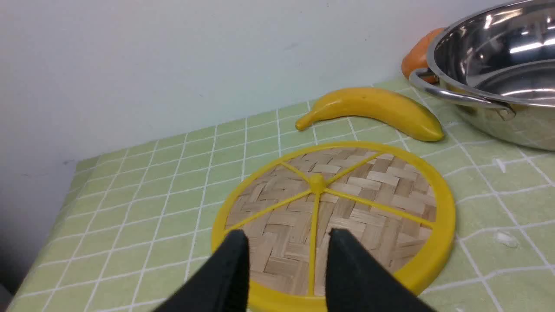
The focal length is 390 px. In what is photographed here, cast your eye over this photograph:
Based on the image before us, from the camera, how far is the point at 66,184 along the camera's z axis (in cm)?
60.4

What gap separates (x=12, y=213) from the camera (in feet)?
2.054

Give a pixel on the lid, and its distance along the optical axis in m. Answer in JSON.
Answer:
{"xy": [333, 217], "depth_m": 0.324}

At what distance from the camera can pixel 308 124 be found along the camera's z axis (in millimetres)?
495

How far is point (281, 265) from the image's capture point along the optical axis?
0.306m

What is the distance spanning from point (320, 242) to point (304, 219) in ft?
0.092

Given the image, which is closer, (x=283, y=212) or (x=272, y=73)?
(x=283, y=212)

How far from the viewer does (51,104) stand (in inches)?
20.94

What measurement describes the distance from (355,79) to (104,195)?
364mm

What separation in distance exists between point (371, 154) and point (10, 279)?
0.692 metres

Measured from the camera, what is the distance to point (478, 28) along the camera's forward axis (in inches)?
19.35

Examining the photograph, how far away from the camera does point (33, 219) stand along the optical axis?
63.7 cm

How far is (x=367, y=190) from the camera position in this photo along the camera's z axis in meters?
0.343

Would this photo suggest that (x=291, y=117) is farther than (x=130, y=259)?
Yes

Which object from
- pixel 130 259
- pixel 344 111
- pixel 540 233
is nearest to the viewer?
pixel 540 233

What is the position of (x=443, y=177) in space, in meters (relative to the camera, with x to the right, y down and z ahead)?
(0.152, 0.015, 0.365)

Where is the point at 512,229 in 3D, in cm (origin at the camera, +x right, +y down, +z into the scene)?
(17.8, 5.2, 30.1)

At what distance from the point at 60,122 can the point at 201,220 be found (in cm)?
29.4
